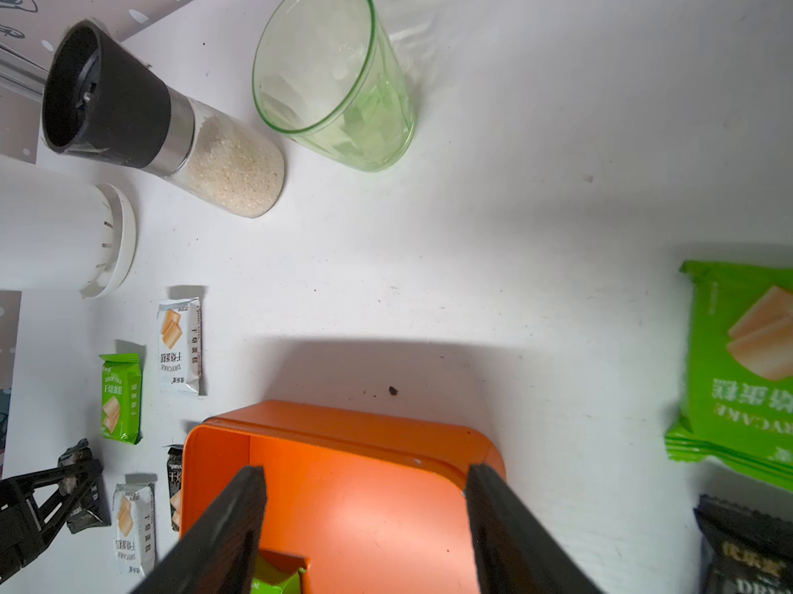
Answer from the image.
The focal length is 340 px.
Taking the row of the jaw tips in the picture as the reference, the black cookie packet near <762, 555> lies below it.
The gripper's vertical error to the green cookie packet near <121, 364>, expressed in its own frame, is 12 centimeters down.
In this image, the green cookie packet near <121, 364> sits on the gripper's left.
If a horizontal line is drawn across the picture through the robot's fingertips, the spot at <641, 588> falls below it.
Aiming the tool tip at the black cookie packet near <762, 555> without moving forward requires 15 centimeters to the right and 5 centimeters down.
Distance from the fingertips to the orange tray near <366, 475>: 13 centimeters.
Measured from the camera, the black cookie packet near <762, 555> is 12 centimeters away.
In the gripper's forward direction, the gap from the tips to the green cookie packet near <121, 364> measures 20 centimeters.
